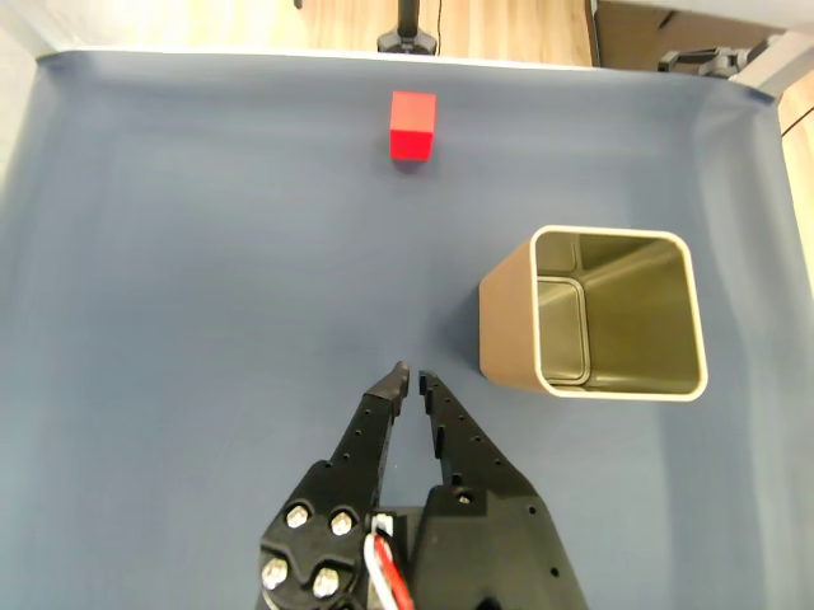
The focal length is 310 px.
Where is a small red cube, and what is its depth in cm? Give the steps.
Pixel: (411, 111)
Opposite edges: (391, 125), (434, 128)
Size in pixels = √((434 - 391)² + (128 - 125)²) = 43 px
Real size ≈ 2.8 cm
Distance = focal length · real size / size in pixels = 310 · 2.8 / 43 = 20.2 cm
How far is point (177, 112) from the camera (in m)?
0.238
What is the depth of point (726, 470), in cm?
20.9
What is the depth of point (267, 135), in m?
0.236
